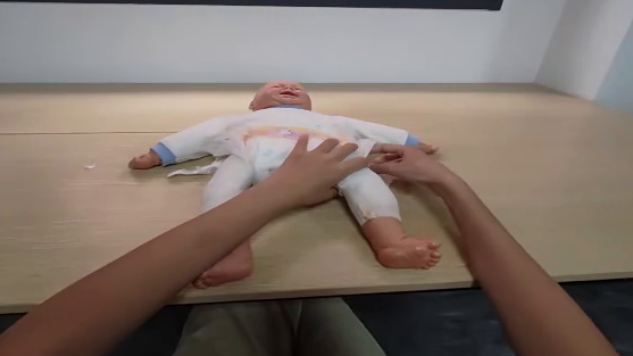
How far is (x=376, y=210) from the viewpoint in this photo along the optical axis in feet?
1.374

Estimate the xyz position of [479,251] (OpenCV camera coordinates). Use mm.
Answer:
(154, 87, 391)

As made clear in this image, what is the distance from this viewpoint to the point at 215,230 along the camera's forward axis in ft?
1.101

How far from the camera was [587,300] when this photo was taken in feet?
4.115

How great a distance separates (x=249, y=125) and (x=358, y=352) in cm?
38.9

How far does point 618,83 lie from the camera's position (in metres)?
0.947

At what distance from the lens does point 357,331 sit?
543mm

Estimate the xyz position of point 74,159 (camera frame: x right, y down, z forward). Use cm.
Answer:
(-38.3, -3.7, 55.6)

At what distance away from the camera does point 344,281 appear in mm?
396

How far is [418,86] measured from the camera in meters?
1.174

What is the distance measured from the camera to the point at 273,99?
1.973 ft

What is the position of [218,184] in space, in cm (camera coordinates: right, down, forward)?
(-11.6, 0.9, 43.6)

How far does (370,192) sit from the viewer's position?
439mm
